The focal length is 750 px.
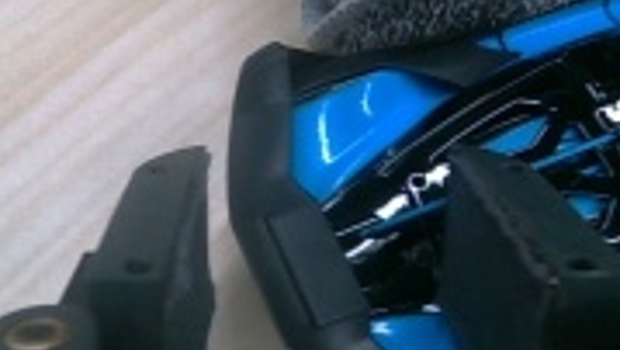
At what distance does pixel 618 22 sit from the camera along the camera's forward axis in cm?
14.4

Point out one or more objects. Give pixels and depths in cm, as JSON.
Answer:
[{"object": "blue toy car", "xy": [600, 178], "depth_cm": 11.1}]

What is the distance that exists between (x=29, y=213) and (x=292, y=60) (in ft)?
0.192

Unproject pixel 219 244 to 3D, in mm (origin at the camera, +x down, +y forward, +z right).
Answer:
(12, 127, -15)

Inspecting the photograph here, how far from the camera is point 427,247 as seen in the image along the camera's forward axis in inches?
3.87

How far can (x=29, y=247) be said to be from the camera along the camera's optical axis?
13.0cm

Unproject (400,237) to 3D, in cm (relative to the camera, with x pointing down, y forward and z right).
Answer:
(0.8, 9.8, 1.1)

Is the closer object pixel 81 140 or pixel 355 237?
pixel 355 237

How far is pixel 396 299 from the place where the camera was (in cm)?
9.5

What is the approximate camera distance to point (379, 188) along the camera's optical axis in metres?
0.101

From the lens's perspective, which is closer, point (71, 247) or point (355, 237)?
point (355, 237)

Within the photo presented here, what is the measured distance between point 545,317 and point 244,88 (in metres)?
0.052

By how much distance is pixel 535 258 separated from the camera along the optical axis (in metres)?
0.075

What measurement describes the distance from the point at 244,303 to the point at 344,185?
0.132ft

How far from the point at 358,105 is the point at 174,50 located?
0.062 m

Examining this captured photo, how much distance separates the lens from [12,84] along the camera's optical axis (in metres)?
0.144

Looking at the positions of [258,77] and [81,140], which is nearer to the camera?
[258,77]

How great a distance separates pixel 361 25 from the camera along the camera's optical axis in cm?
13.2
